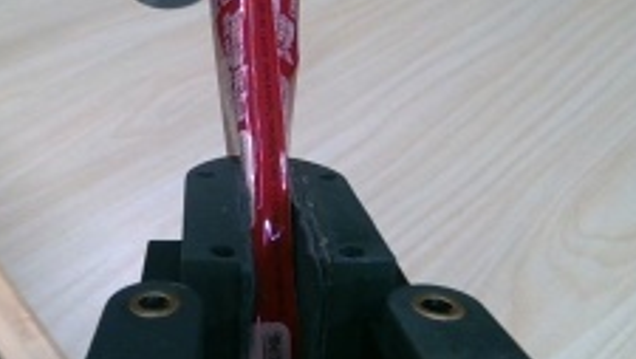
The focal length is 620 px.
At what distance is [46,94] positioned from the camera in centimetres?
29.3

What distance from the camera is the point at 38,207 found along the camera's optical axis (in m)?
0.251

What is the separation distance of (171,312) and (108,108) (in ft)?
0.809

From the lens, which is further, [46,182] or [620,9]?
[620,9]

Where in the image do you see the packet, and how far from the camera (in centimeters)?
(258, 9), 10.6 centimeters

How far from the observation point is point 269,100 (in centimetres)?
10.2

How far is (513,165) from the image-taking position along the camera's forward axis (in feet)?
1.041

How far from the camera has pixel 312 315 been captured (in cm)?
8.3

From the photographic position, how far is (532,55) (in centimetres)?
37.7

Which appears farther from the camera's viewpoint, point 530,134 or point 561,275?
point 530,134

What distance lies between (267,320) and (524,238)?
223 mm

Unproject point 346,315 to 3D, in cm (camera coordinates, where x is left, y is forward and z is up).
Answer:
(-0.3, 8.1, -1.8)

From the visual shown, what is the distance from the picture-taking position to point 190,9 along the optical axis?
354mm

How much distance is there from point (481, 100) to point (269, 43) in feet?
0.842

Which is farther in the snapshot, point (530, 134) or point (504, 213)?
point (530, 134)

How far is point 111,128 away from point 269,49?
0.203m

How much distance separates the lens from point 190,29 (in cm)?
34.3

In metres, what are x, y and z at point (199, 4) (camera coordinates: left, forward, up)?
(0.071, 0.360, 0.105)
